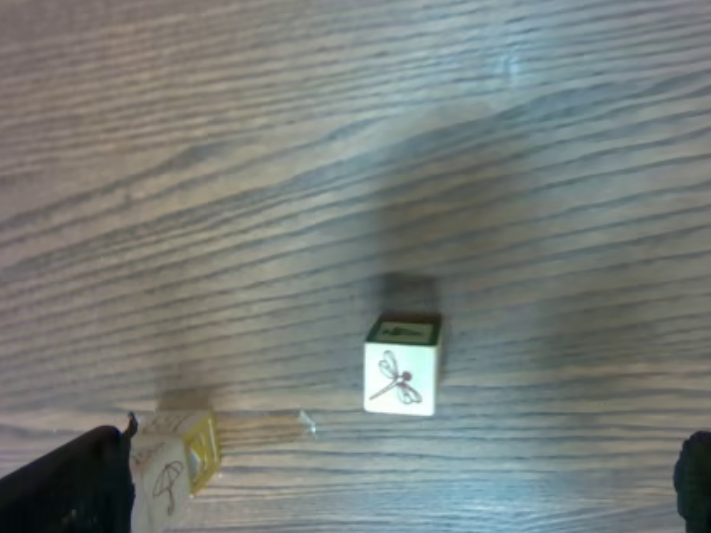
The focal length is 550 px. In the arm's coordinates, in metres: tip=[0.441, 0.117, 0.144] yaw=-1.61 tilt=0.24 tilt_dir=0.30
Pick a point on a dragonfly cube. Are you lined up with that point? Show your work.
Dragonfly cube: at (401, 347)
Where the gripper would land: (446, 270)
Gap right in the image ≈ -0.017 m
Gap up in the image ≈ -0.026 m
Image right, in the arm's axes = (cos(yaw), sin(yaw)) = (cos(-1.61), sin(-1.61)) = (-0.039, -0.999)
Image up, in the arm's axes = (-sin(yaw), cos(yaw)) = (0.999, -0.039)
Move = gap right × image right + gap up × image up = -0.017 × (-0.039, -0.999) + (-0.026) × (0.999, -0.039) = (-0.025, 0.018) m
Target = tip + move = (0.441, 0.117) + (-0.025, 0.018) = (0.416, 0.135) m
Length of the move = √((-0.025)² + 0.018²) = 0.031 m
Lined up (within 0.02 m)? 0.031 ≥ 0.02, so no
